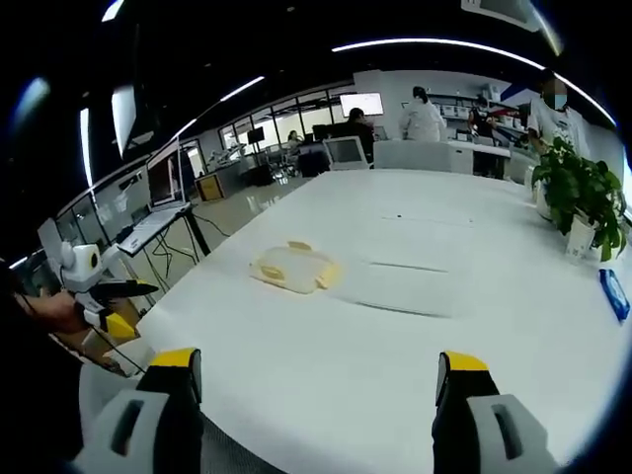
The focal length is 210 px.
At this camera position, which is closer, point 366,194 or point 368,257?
point 368,257

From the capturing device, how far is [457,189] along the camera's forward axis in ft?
2.149

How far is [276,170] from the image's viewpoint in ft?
15.698

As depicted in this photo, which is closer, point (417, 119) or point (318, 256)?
point (318, 256)

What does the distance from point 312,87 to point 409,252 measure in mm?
5629

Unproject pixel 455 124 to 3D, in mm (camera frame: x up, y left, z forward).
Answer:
(2714, -2922, 3041)

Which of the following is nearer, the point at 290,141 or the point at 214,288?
the point at 214,288

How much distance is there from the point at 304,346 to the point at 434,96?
16.314 ft

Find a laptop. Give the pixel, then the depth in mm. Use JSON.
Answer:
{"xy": [162, 192], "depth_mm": 602}

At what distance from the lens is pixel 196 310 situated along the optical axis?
1.227 ft

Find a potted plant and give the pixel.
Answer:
(584, 197)

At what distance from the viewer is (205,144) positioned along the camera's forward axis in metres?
4.831

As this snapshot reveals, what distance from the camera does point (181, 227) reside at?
11.542 feet

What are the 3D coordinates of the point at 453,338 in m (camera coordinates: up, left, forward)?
(-0.116, -0.186, 0.222)

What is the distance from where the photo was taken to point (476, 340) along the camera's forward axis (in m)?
0.206

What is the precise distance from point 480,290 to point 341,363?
0.853 ft

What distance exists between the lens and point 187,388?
2.31 inches

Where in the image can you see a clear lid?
(405,287)

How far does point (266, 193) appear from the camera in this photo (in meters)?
3.982

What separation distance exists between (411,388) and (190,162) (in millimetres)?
6414
